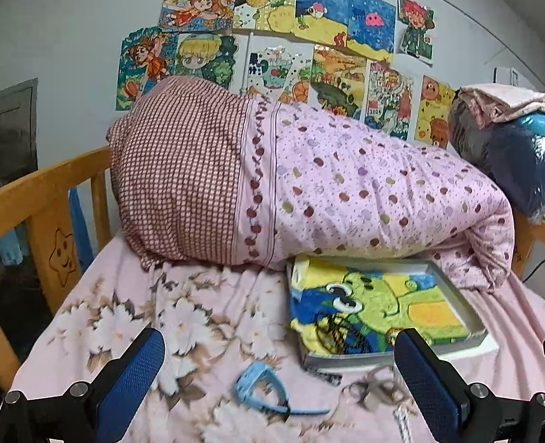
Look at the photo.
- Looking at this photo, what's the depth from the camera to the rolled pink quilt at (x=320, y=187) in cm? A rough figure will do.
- approximately 49 cm
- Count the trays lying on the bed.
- There is one tray on the bed.
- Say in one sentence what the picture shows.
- It shows a gripper's view of a bed with pink patterned bedding, a bundled quilt, a tray with a colourful lining and several small objects.
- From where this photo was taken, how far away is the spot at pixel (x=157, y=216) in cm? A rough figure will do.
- approximately 45 cm
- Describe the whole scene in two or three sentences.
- A bed with a wooden frame is covered in pale pink patterned bedding, with a large bundle of pink printed fabric resting across it. In front of the bundle are a shallow tray with a colourful cartoon-like lining and a few small items, including a blue curved object. Colourful pictures cover part of the wall behind, and two dark gripper fingers reach in from the bottom of the view.
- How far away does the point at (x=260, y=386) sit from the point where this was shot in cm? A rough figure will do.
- approximately 29 cm
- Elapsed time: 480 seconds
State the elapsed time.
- 480 seconds
